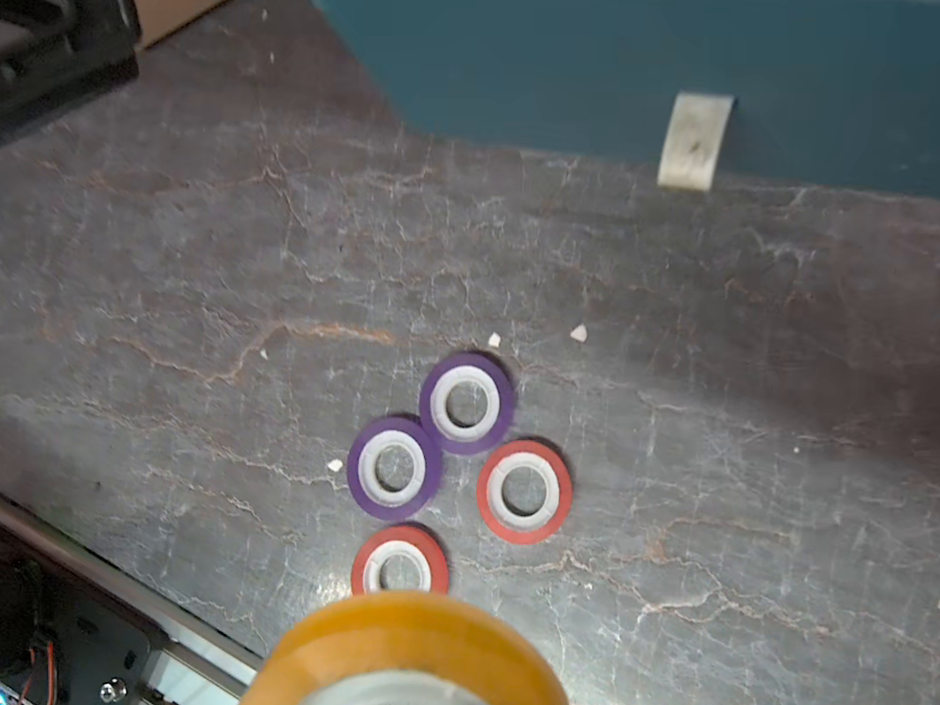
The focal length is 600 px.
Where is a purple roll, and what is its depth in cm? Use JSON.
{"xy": [472, 367], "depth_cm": 33.3}
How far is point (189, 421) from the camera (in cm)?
36.9
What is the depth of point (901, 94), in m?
0.129
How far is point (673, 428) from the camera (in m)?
0.319
